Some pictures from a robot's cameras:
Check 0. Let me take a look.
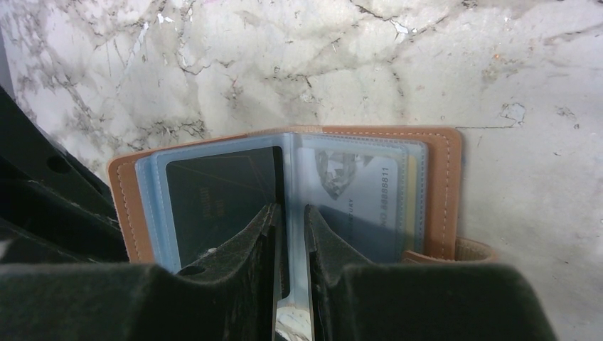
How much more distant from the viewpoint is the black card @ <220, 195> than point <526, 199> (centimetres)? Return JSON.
{"estimate_cm": 3}

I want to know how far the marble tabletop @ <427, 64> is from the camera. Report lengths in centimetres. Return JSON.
{"estimate_cm": 11}

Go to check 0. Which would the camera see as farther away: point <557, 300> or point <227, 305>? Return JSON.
{"estimate": "point <557, 300>"}

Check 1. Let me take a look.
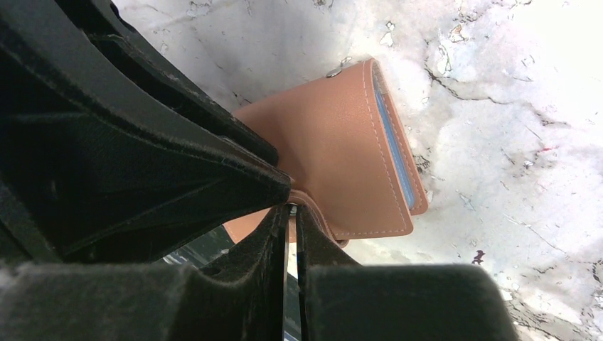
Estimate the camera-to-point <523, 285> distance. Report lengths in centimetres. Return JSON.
{"estimate_cm": 15}

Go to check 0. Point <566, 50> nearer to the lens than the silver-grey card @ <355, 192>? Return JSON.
{"estimate": true}

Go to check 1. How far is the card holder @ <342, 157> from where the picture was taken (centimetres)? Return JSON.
{"estimate_cm": 13}

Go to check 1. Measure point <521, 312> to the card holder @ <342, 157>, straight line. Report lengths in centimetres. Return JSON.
{"estimate_cm": 12}

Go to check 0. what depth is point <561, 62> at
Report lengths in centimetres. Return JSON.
{"estimate_cm": 9}

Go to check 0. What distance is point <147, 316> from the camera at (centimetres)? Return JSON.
{"estimate_cm": 3}

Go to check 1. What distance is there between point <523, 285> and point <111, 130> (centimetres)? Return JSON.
{"estimate_cm": 18}

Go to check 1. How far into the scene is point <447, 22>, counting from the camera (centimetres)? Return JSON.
{"estimate_cm": 11}

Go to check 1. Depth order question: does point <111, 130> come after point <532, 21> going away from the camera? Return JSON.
{"estimate": false}

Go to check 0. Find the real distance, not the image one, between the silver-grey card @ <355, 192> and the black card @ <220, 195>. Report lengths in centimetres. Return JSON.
{"estimate_cm": 6}

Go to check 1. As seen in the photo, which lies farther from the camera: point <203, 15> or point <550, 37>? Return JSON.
{"estimate": "point <203, 15>"}

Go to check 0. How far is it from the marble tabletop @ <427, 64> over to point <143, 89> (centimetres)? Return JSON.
{"estimate_cm": 22}

